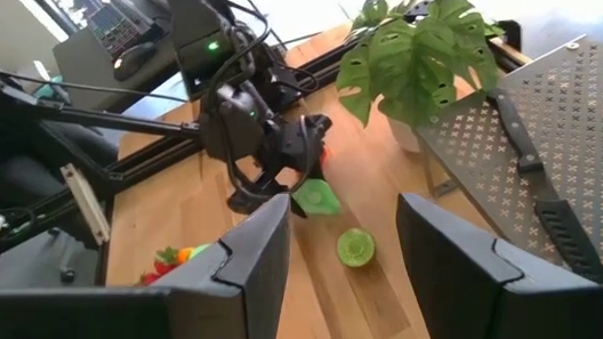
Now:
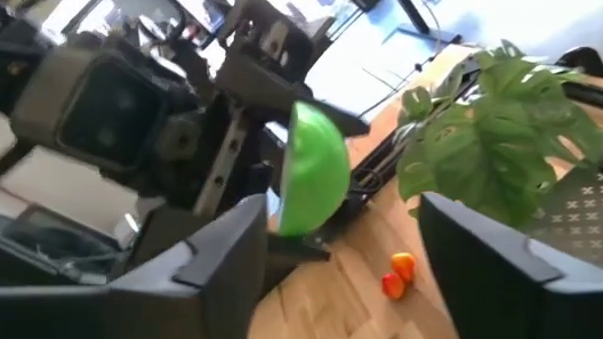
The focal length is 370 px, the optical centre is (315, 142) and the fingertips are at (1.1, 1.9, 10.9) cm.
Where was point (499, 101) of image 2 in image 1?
[439, 24]
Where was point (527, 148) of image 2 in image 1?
[445, 65]
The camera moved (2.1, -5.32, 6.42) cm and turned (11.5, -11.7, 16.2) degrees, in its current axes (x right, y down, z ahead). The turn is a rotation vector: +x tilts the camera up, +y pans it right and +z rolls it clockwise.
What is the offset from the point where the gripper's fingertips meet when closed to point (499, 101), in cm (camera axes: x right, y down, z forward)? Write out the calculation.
Same point in image 1: (439, 24)
Lens distortion: small
Corrected for the turn = (439, 24) rotated by (-11.5, 11.7, -16.2) degrees = (490, 54)
Shift in y = 54 - 101 = -47 px
Pixels from centre = 54 - 142 = -88 px
Depth = (focal length × move down - pixels from centre × move ahead) / shift = (370 × (-5.32) - (-88) × 6.42) / (-47) = (-1968.4 - (-564.96)) / (-47) = -1403.44 / (-47) = 29.9 cm
Right of the camera ≈ 15.1 cm
Down from the camera ≈ -3.4 cm
From the fingertips = (right, down, depth) - fingertips = (15.1, -3.4, 29.9) - (1.1, 1.9, 10.9) = (14.0, -5.3, 19.0) cm
If I closed now, would that point be between the fingertips? no
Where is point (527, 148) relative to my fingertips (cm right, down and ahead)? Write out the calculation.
Same point in image 1: (445, 65)
Lens distortion: small
Corrected for the turn = (445, 65) rotated by (-11.5, 11.7, -16.2) degrees = (512, 90)
Shift in y = 90 - 148 = -58 px
Pixels from centre = 90 - 142 = -52 px
Depth = (focal length × move down - pixels from centre × move ahead) / shift = (370 × (-5.32) - (-52) × 6.42) / (-58) = (-1968.4 - (-333.84)) / (-58) = -1634.56 / (-58) = 28.2 cm
Right of the camera ≈ 16.3 cm
Down from the camera ≈ 0.5 cm
From the fingertips = (right, down, depth) - fingertips = (16.3, 0.5, 28.2) - (1.1, 1.9, 10.9) = (15.2, -1.4, 17.3) cm
If I closed now, would that point be between the fingertips? no
